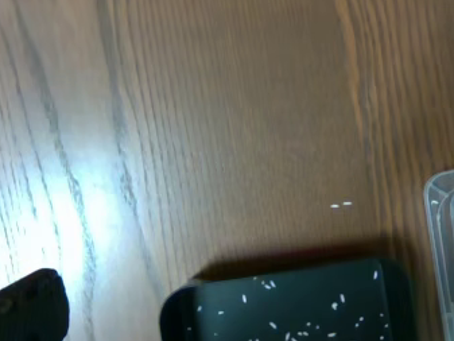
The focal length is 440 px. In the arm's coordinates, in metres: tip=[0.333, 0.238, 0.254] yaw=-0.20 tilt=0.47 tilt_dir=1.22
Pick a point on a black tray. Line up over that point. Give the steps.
Black tray: pixel (293, 297)
Where the gripper would land: (245, 180)
Gap right in the picture: about 0.040 m
Gap up in the picture: about -0.096 m
Picture right, in the arm's axes = (cos(yaw), sin(yaw)) = (cos(-0.20), sin(-0.20)) = (0.980, -0.199)
Picture up, in the arm's axes = (-sin(yaw), cos(yaw)) = (0.199, 0.980)
Move = gap right * picture right + gap up * picture up = 0.040 * (0.980, -0.199) + (-0.096) * (0.199, 0.980) = (0.020, -0.102) m
Target = tip + move = (0.333, 0.238) + (0.020, -0.102) = (0.353, 0.136) m
Distance to move = sqrt(0.020^2 + (-0.102)^2) = 0.104 m
Lined up before the move (within 0.02 m)? 0.104 >= 0.02, so no
